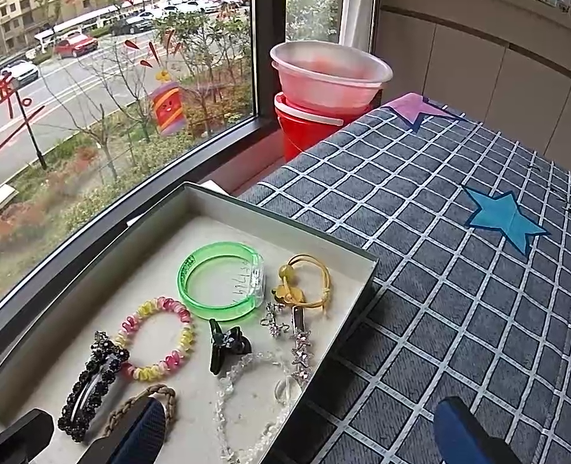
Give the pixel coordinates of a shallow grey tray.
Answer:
(337,321)

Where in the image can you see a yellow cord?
[305, 282]

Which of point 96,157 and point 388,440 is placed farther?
point 96,157

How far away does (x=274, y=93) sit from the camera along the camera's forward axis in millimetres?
1297

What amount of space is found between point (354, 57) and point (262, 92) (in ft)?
1.189

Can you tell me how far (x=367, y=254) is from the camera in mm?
286

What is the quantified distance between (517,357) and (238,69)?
1206 millimetres

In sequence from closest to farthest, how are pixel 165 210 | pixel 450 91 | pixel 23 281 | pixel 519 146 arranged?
pixel 165 210
pixel 519 146
pixel 23 281
pixel 450 91

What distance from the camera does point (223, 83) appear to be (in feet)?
3.770

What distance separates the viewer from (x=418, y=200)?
397mm

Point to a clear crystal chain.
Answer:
[248,407]

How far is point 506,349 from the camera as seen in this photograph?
25.6 cm

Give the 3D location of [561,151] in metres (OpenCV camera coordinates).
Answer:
(1.078, -0.386, 1.105)

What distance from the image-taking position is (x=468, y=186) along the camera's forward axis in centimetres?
42.8

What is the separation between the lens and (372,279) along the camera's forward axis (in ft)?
0.933

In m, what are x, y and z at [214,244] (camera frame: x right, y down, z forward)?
(-0.062, 0.010, 0.313)

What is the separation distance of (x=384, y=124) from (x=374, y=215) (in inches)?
9.09

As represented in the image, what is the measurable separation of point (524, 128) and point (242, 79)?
1.093m

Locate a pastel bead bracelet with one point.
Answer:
[157, 338]

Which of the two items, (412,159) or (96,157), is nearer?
(412,159)

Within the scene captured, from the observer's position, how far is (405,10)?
1207 mm

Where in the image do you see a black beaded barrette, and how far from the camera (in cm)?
(93, 384), 21.5 cm

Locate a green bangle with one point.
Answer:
(219, 279)
